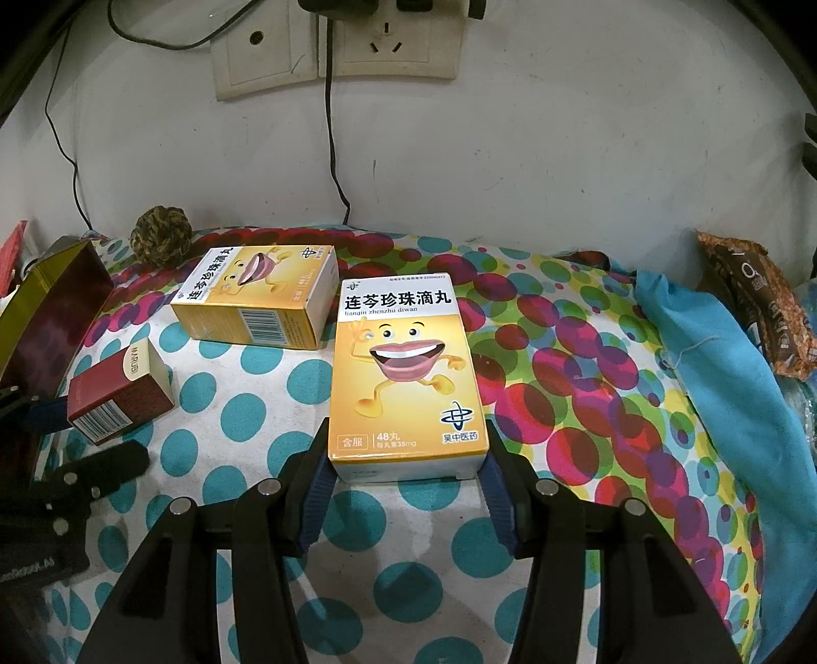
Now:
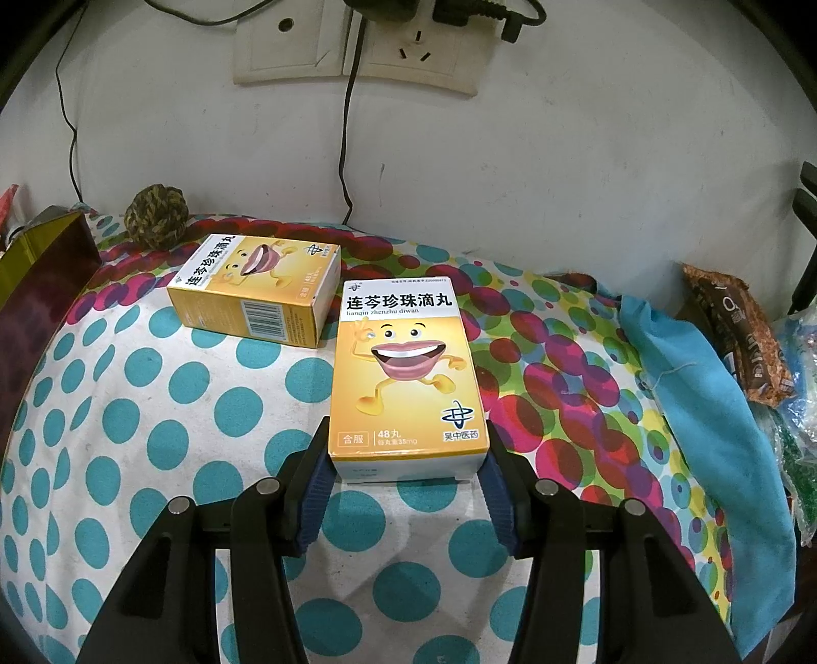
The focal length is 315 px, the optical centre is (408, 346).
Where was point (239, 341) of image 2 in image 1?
[243, 349]
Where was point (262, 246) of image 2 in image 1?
[258, 255]
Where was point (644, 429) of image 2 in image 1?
[666, 411]
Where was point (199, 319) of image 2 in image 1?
[205, 331]
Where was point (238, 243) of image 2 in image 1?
[236, 255]
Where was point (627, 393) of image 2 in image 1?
[646, 374]
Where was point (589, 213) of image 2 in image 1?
[592, 186]
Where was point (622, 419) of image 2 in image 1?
[642, 402]
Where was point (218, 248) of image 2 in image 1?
[217, 261]
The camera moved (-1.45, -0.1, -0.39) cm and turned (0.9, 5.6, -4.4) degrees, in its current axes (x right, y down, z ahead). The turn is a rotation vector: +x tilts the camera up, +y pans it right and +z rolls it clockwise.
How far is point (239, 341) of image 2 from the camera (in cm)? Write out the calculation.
Same point in image 1: (243, 349)
Lens distortion: too large to triangulate
Depth by eye ≈ 14.6 cm
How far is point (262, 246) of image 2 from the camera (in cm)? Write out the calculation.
Same point in image 1: (258, 255)
Lens distortion: too large to triangulate
Depth by eye ≈ 15.0 cm
